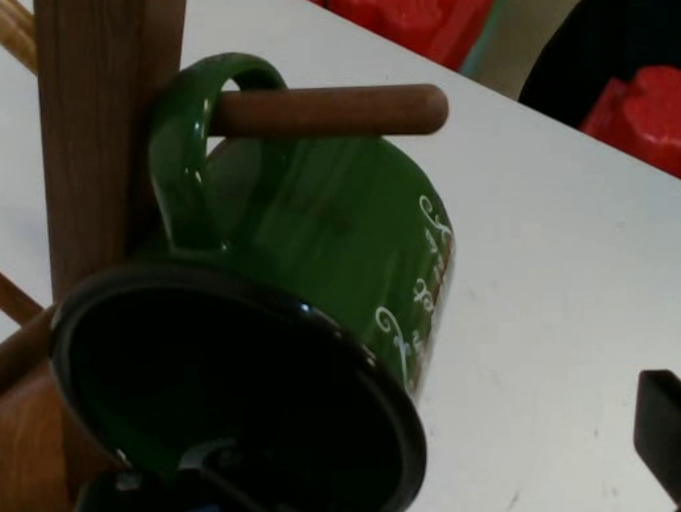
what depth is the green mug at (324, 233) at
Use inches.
7.0 inches.
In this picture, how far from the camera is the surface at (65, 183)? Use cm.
The depth is 17.5 centimeters.
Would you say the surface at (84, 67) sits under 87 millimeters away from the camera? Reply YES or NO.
NO.
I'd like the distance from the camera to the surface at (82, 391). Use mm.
It's about 199 millimeters away.
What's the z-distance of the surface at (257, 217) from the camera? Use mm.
I'd say 174 millimeters.
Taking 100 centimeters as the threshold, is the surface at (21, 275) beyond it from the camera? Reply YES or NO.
NO.
